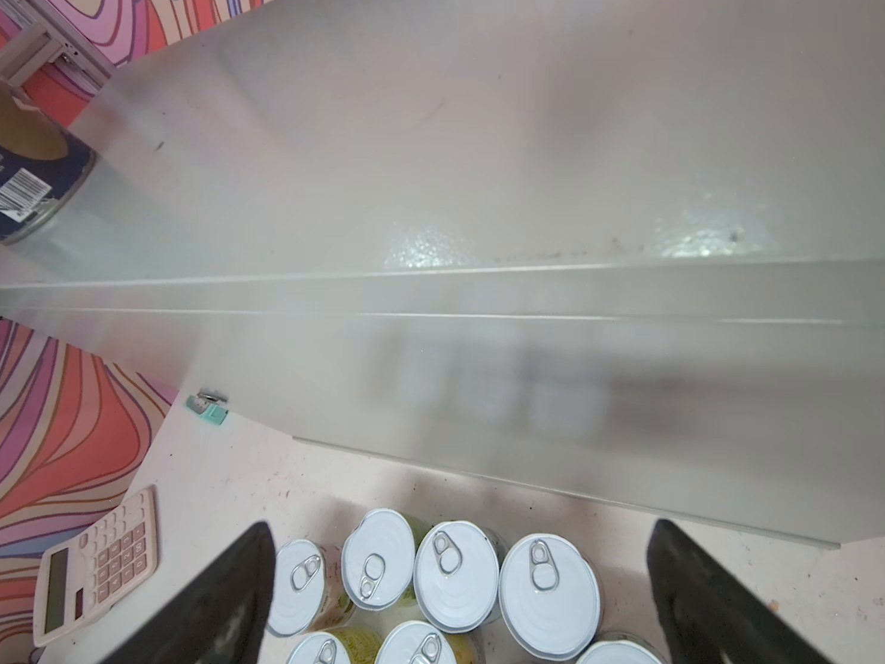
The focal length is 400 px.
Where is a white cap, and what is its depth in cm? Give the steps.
Pixel: (547, 585)
Opposite edges: (499, 597), (600, 597)
Apparent size = 600 - 499 = 101 px
True size ≈ 7.4 cm
Distance = focal length × true size / apparent size = 400 × 7.4 / 101 = 29.3 cm
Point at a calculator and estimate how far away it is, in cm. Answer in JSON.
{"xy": [92, 567], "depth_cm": 53.0}
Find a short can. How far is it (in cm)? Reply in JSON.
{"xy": [312, 605], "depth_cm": 36.2}
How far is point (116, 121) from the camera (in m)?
0.267
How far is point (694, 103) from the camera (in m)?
0.091
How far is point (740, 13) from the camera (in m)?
0.099
